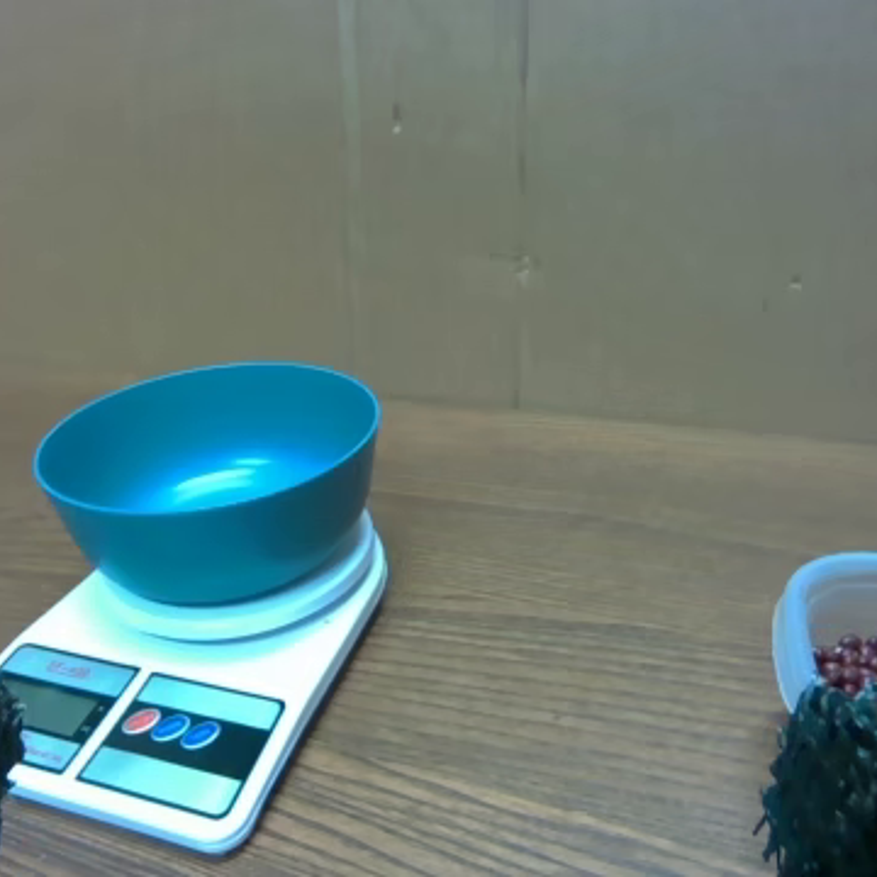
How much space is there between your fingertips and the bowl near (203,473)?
38.6 cm
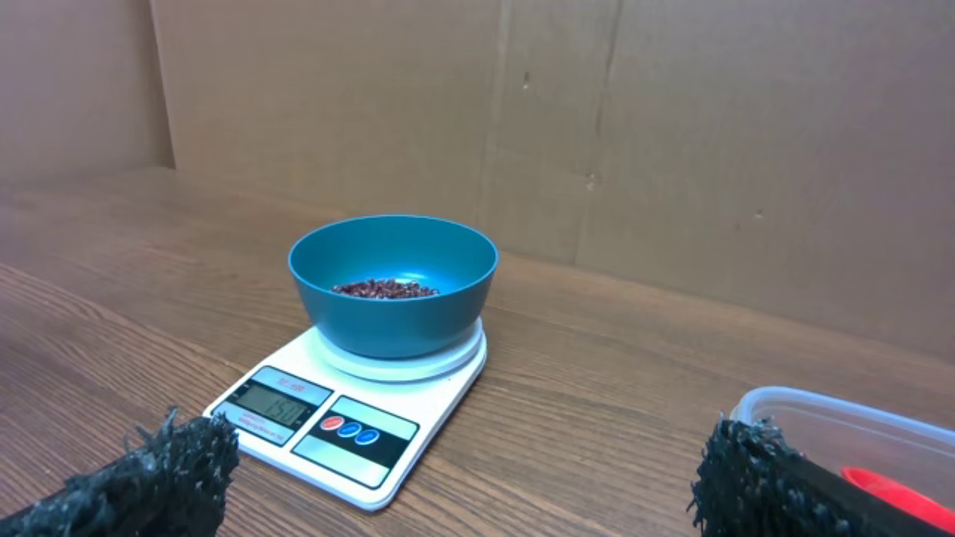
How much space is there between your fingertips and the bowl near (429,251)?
38.2 cm
